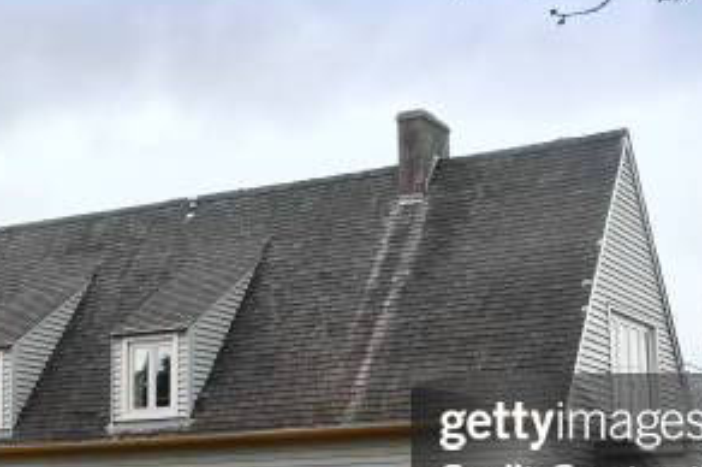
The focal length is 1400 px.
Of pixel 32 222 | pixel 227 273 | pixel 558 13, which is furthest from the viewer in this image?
pixel 32 222

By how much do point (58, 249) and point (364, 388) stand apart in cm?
944

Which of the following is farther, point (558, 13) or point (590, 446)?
point (590, 446)

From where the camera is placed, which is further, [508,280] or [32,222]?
[32,222]

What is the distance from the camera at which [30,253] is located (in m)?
28.4

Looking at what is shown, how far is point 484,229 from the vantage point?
23.3m

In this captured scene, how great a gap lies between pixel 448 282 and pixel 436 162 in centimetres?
353

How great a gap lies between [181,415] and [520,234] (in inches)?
244

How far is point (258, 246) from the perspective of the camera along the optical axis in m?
25.5

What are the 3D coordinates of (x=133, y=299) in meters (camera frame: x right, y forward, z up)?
(-3.98, 25.47, -1.21)

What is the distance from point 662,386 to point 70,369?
10.2 m

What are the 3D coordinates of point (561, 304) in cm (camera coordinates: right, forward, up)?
(312, 2102, -106)

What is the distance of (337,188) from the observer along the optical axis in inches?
1022

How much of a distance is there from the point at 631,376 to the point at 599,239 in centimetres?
233

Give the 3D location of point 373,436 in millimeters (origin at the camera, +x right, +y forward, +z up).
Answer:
(338, 20657, -3003)

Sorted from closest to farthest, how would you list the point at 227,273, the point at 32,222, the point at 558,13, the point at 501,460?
the point at 558,13 → the point at 501,460 → the point at 227,273 → the point at 32,222

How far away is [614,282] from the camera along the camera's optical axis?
22419 millimetres

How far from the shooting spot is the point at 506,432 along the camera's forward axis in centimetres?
2006

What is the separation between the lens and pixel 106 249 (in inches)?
1079

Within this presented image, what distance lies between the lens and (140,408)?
903 inches

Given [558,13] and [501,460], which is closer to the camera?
[558,13]

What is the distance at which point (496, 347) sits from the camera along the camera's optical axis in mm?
20877

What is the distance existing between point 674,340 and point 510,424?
600cm
